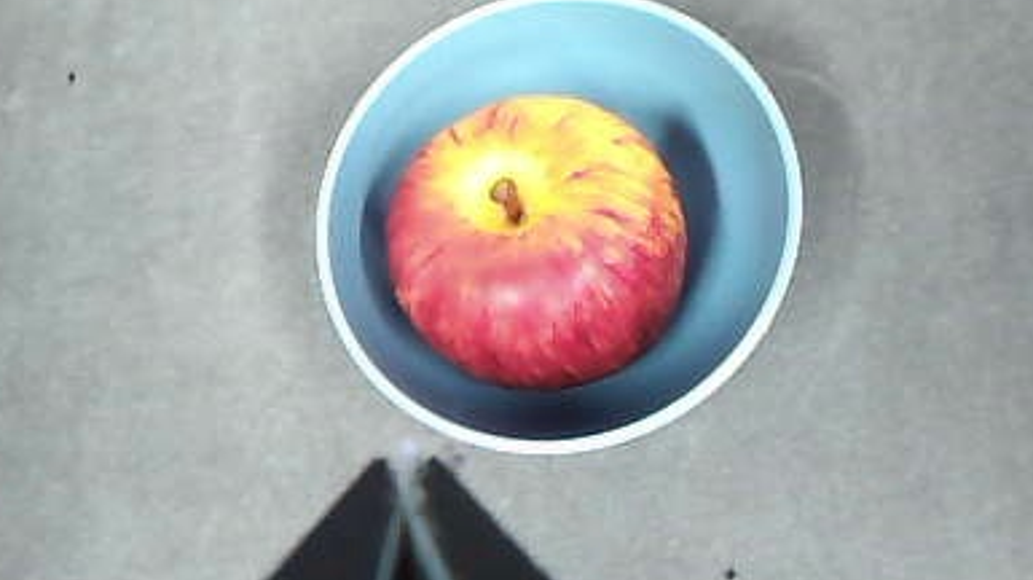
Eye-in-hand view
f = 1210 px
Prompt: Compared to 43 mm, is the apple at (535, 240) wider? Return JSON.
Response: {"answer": true}

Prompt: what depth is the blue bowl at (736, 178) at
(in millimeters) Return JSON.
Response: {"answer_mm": 310}

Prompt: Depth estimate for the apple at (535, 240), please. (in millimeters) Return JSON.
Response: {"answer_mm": 285}

